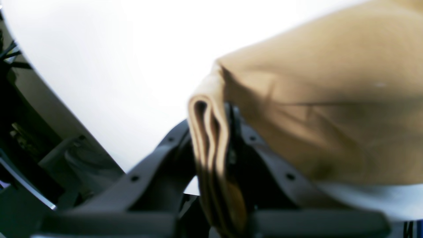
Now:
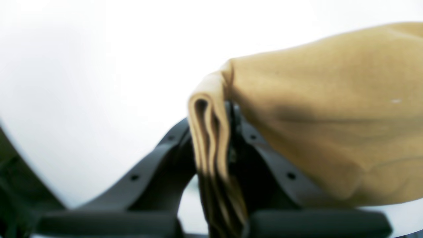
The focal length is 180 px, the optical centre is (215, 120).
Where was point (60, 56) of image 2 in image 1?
[95, 33]
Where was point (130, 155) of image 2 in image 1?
[159, 123]
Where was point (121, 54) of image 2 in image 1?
[141, 23]
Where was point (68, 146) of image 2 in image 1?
[112, 116]
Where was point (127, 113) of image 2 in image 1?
[152, 82]
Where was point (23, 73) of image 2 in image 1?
[72, 53]
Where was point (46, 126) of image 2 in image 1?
[94, 99]
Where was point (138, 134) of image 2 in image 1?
[164, 102]
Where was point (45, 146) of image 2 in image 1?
[95, 117]
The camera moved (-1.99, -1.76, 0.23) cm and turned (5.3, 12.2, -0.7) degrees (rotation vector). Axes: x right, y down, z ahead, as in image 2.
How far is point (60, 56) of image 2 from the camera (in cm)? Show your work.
Same point in image 1: (95, 33)
Lens distortion: small
With the camera's turn undone = (95, 33) rotated by (-5.3, -12.2, 0.7) degrees = (38, 37)
Parallax in x = 38 − 60 = -22 px
Pixels from centre = 38 − 215 = -177 px
Depth = (focal length × move right − pixels from centre × move ahead) / parallax = (180 × (-1.99) − (-177) × 0.23) / (-22) = (-358.2 − (-40.71)) / (-22) = -317.49 / (-22) = 14.4 cm
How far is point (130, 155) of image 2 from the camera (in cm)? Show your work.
Same point in image 1: (159, 123)
Lens distortion: small
With the camera's turn undone = (159, 123) rotated by (-5.3, -12.2, 0.7) degrees = (113, 140)
Parallax in x = 113 − 130 = -17 px
Pixels from centre = 113 − 215 = -102 px
Depth = (focal length × move right − pixels from centre × move ahead) / parallax = (180 × (-1.99) − (-102) × 0.23) / (-17) = (-358.2 − (-23.46)) / (-17) = -334.74 / (-17) = 19.7 cm
